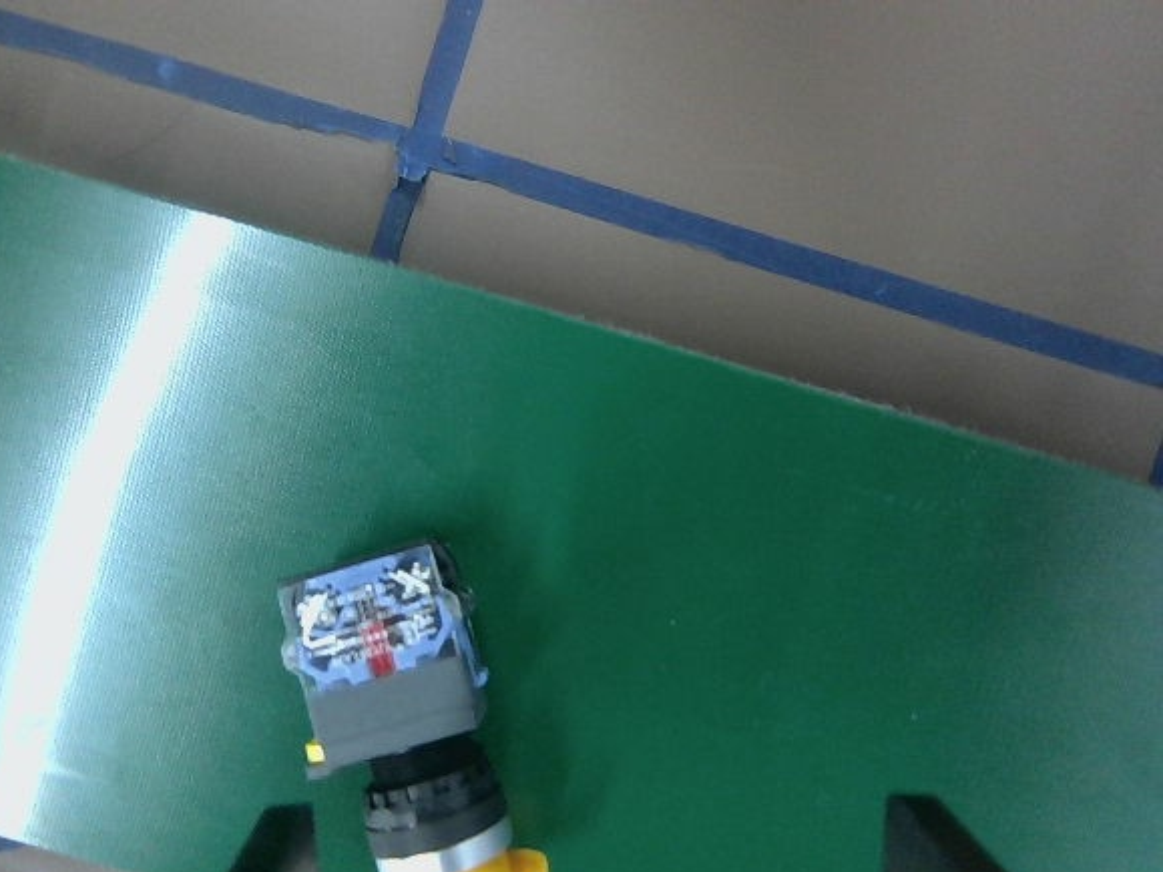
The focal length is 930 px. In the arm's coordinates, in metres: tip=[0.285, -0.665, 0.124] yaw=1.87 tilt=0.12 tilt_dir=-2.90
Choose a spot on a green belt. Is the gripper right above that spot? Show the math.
Green belt: at (782, 603)
Spot straight below the gripper: (577, 742)
Gap right in the picture ≈ 0.048 m
Gap up in the picture ≈ 0.030 m
Picture right, in the arm's axes = (cos(yaw), sin(yaw)) = (cos(1.87), sin(1.87)) = (-0.295, 0.956)
Picture up, in the arm's axes = (-sin(yaw), cos(yaw)) = (-0.956, -0.295)
Move = gap right · picture right + gap up · picture up = 0.048 · (-0.295, 0.956) + 0.030 · (-0.956, -0.295) = (-0.043, 0.037) m
Target = tip + move = (0.285, -0.665) + (-0.043, 0.037) = (0.242, -0.628) m
Distance to move = √((-0.043)² + 0.037²) = 0.057 m
Lined up (within 0.02 m)? 0.057 ≥ 0.02, so no
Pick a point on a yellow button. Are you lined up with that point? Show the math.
Yellow button: at (406, 746)
Spot straight below the gripper: (577, 742)
Gap right in the picture ≈ -0.036 m
Gap up in the picture ≈ 0.006 m
Picture right, in the arm's axes = (cos(yaw), sin(yaw)) = (cos(1.87), sin(1.87)) = (-0.295, 0.956)
Picture up, in the arm's axes = (-sin(yaw), cos(yaw)) = (-0.956, -0.295)
Move = gap right · picture right + gap up · picture up = -0.036 · (-0.295, 0.956) + 0.006 · (-0.956, -0.295) = (0.005, -0.036) m
Target = tip + move = (0.285, -0.665) + (0.005, -0.036) = (0.290, -0.701) m
Distance to move = √(0.005² + (-0.036)²) = 0.036 m
Lined up (within 0.02 m)? 0.036 ≥ 0.02, so no
